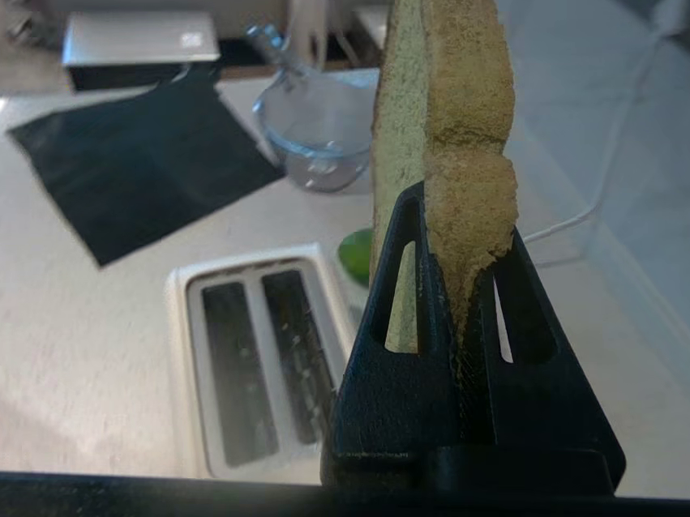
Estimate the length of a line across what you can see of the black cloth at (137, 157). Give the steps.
Physical size ≈ 25.7 cm
Opposite edges: (54, 200), (229, 111)
Size in pixels = √((229 - 54)² + (200 - 111)²) = 196 px
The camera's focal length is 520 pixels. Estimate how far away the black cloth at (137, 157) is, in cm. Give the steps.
Depth = focal length · physical size / size in pixels = 520 · 25.7 / 196 = 68.2 cm
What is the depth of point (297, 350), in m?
0.353
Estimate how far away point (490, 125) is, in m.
0.094
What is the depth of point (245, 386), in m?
0.331
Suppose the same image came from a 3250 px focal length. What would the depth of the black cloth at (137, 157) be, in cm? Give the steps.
Depth = focal length · physical size / size in pixels = 3250 · 25.7 / 196 = 426.1 cm
